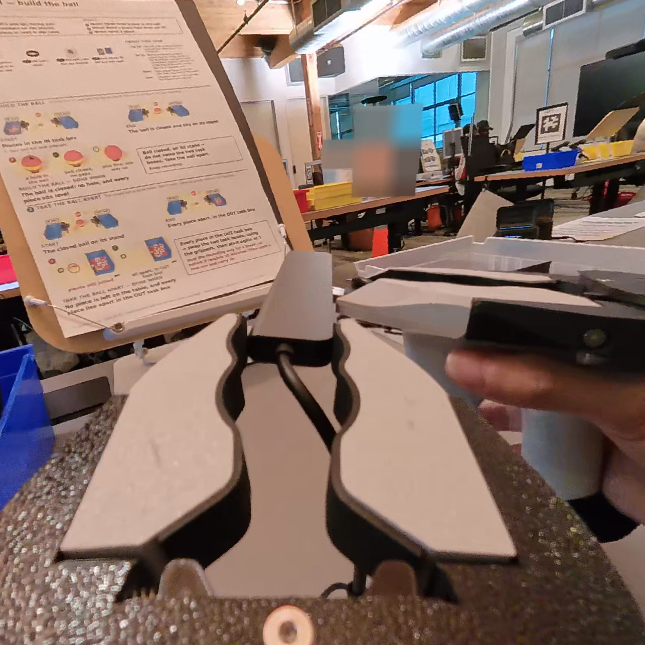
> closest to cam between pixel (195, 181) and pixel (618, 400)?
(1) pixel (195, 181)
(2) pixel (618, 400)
2
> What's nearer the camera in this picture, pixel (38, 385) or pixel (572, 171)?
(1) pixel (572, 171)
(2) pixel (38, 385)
2
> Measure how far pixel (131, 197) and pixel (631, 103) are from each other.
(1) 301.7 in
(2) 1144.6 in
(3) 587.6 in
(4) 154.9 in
4
